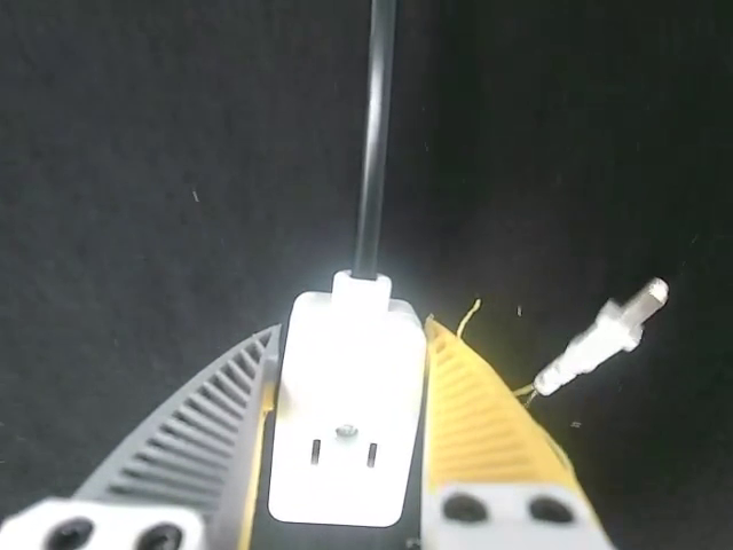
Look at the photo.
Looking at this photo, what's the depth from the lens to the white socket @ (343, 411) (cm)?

Roughly 11.9 centimeters

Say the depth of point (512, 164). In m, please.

Roughly 0.162 meters

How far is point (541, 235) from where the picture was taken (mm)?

Roughly 170 millimeters

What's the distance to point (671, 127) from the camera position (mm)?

Roughly 159 millimeters

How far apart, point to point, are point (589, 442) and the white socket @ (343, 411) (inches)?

Roughly 5.1 inches

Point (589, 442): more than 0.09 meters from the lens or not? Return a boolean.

True

